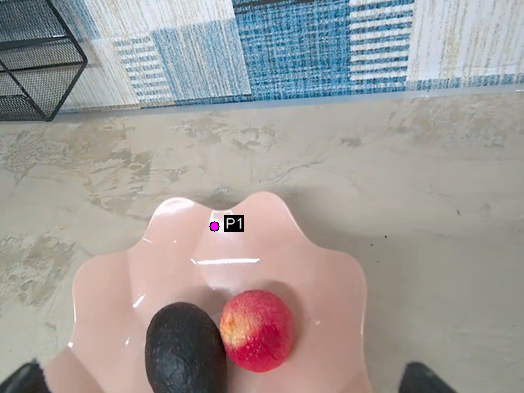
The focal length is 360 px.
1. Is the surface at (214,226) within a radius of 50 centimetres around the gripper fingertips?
Yes.
